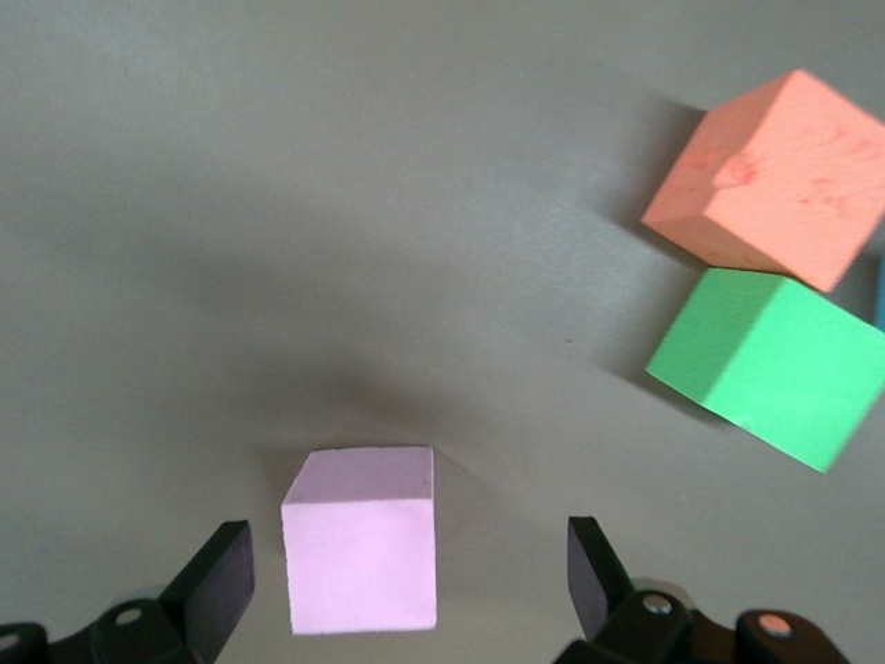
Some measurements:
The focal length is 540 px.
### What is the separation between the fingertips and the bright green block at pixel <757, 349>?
~15.1 cm.

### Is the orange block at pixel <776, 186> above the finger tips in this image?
Yes.

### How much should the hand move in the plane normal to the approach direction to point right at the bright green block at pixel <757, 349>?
Right by 13.4 cm and up by 4.8 cm.

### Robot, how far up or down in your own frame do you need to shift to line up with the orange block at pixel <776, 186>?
Up by 11.0 cm.

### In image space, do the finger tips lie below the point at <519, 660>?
No.

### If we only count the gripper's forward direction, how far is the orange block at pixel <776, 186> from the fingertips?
~4.5 cm.

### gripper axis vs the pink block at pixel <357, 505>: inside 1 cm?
No.

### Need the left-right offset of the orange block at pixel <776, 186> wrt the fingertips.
Right by 13.4 cm.

